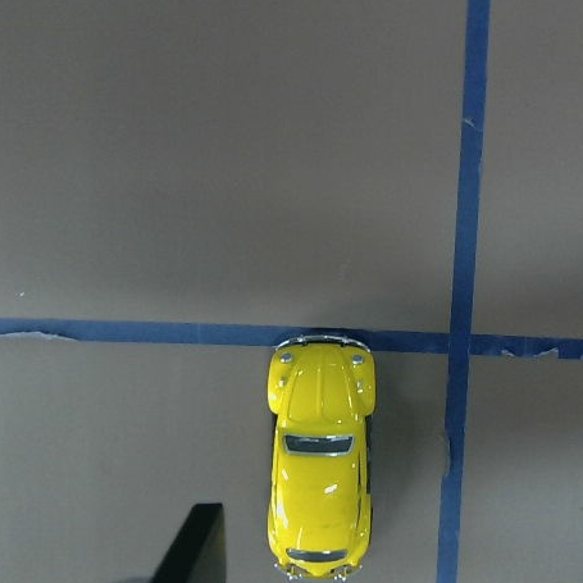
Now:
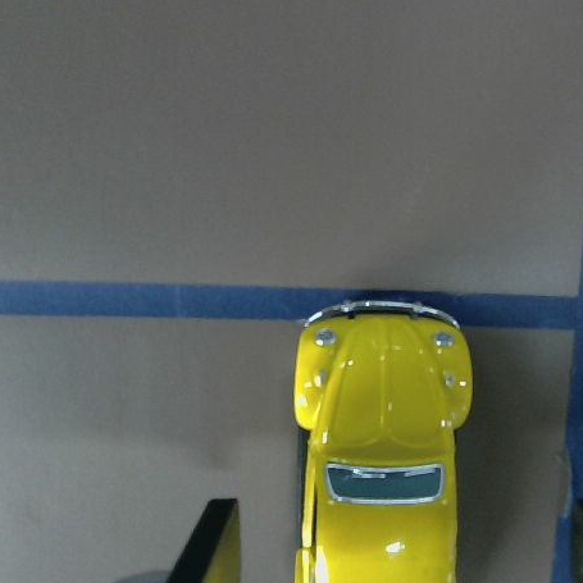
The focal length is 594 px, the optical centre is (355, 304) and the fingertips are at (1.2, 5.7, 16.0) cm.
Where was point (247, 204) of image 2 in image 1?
[241, 274]
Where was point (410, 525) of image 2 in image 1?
[331, 469]
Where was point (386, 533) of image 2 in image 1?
[317, 474]
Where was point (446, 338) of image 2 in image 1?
[359, 359]
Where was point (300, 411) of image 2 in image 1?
[271, 402]
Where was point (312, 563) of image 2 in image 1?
[275, 493]
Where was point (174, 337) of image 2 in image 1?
[197, 356]
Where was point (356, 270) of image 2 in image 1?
[308, 316]
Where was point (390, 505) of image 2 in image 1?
[320, 457]
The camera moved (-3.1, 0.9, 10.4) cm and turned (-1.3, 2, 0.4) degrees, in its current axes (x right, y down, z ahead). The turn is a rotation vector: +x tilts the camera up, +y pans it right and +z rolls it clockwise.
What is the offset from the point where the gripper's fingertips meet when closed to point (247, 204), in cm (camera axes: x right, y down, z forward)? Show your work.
In image 1: (241, 274)
Lens distortion: small
Corrected for the turn = (241, 274) rotated by (1.3, -2, -0.4) degrees = (219, 261)
Disparity in y = 261 - 204 = 57 px
Pixels from centre = 261 - 304 = -43 px
Depth = (focal length * move down - pixels from centre * move ahead) / disparity = (594 * 0.9 - (-43) * 10.4) / 57 = (534.6 - (-447.2)) / 57 = 981.8 / 57 = 17.2 cm
Right of the camera = (x - centre x) * depth / focal length = (247 - 355) * 17.2 / 594 = -3.1 cm
Down from the camera = (y - centre y) * depth / focal length = (204 - 304) * 17.2 / 594 = -2.9 cm
Offset = (right, down, depth) - fingertips = (-3.1, -2.9, 17.2) - (1.2, 5.7, 16.0) = (-4.3, -8.6, 1.2) cm
Would closing now pinch that exact spot? no
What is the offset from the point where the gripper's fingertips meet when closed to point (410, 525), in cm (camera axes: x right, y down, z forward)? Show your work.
In image 1: (331, 469)
Lens distortion: small
Corrected for the turn = (331, 469) rotated by (1.3, -2, -0.4) degrees = (312, 455)
Disparity in x = 312 - 410 = -98 px
Pixels from centre = 312 - 355 = -43 px
Depth = (focal length * move right - pixels from centre * move ahead) / disparity = (594 * (-3.1) - (-43) * 10.4) / (-98) = (-1841.4 - (-447.2)) / (-98) = -1394.2 / (-98) = 14.2 cm
Right of the camera = (x - centre x) * depth / focal length = (410 - 355) * 14.2 / 594 = 1.3 cm
Down from the camera = (y - centre y) * depth / focal length = (525 - 304) * 14.2 / 594 = 5.3 cm
Offset = (right, down, depth) - fingertips = (1.3, 5.3, 14.2) - (1.2, 5.7, 16.0) = (0.1, -0.4, -1.8) cm
Would closing now pinch that exact spot? yes
